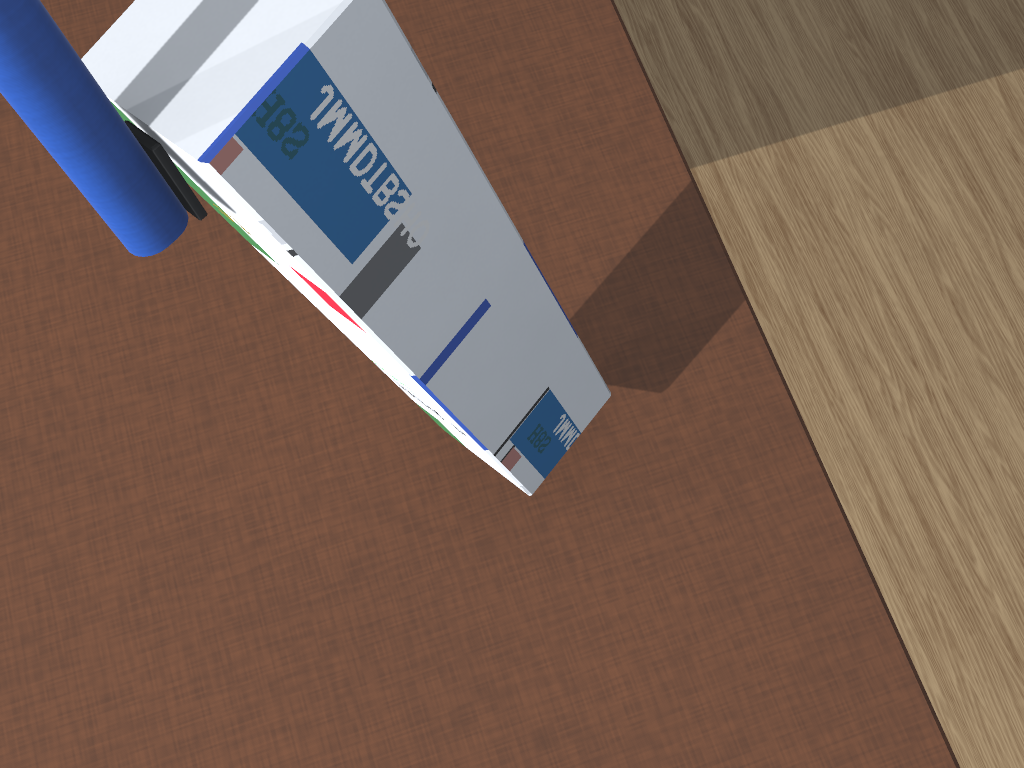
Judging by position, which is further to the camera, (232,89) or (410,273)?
(410,273)

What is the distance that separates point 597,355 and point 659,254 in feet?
0.15

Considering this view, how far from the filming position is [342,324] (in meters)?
0.26

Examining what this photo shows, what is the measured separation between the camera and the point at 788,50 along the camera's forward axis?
1517 millimetres

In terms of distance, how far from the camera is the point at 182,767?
1.078 ft

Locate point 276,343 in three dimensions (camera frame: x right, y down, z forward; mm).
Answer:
(-83, -14, 376)

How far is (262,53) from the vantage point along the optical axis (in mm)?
173

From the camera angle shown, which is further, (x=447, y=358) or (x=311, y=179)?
(x=447, y=358)

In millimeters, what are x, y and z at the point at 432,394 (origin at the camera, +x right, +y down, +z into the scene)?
(-19, 3, 255)

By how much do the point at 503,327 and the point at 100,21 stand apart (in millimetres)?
261

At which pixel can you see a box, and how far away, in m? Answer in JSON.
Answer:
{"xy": [362, 206], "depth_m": 0.200}

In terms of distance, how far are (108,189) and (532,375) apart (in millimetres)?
137

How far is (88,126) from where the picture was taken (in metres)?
0.17

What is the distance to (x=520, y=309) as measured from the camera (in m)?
0.26

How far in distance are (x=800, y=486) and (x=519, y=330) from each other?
140 mm

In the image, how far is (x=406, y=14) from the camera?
0.42 m

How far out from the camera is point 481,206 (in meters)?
0.23

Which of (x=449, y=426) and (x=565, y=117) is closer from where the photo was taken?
(x=449, y=426)
